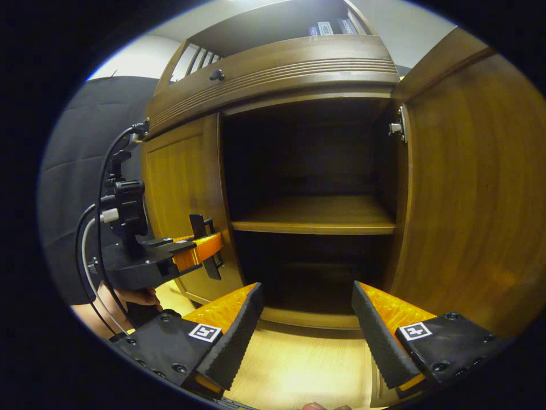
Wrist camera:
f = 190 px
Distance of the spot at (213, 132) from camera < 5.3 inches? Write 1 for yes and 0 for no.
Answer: 0
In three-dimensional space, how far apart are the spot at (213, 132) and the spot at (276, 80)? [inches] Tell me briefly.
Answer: As the crow flies, the spot at (213, 132) to the spot at (276, 80) is 4.9 inches.
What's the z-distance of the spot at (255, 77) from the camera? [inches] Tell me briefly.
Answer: The spot at (255, 77) sits 8.1 inches from the camera.
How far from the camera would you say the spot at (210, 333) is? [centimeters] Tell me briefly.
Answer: The distance from the camera to the spot at (210, 333) is 6.6 centimeters.
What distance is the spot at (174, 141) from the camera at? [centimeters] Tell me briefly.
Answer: From the lens, the spot at (174, 141) is about 26.0 centimeters away.
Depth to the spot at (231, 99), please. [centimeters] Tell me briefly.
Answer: The depth of the spot at (231, 99) is 21.9 centimeters.
